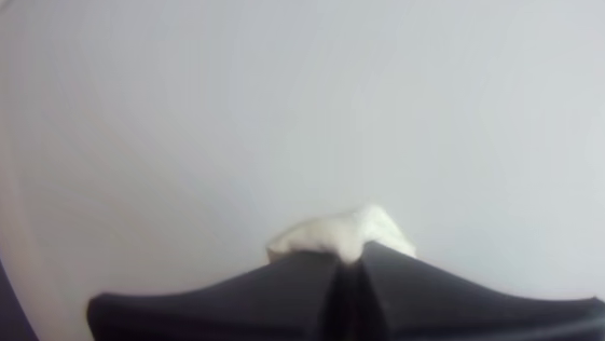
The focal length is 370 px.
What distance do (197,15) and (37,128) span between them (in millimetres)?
650

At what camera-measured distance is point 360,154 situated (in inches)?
22.90

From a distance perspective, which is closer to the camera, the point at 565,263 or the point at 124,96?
the point at 565,263

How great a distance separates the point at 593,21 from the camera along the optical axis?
1.335ft

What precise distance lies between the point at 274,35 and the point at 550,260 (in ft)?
1.999

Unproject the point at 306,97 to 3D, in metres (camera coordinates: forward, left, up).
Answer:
(0.585, -0.006, 0.116)

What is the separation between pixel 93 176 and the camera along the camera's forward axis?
31.67 inches

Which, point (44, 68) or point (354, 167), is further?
point (44, 68)

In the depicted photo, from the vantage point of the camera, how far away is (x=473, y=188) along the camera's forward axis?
539 mm

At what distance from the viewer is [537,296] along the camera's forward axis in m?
0.545

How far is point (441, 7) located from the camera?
19.04 inches

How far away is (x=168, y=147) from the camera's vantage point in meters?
0.700

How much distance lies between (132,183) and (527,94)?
2.572 ft

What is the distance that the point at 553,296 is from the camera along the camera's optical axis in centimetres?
53.6

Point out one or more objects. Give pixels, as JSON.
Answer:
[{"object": "cream t-shirt", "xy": [340, 233]}]

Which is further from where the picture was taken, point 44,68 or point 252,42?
point 44,68

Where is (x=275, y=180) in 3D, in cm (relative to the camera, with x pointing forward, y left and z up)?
(64.0, 4.7, -1.8)

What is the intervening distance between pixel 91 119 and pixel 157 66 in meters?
0.251
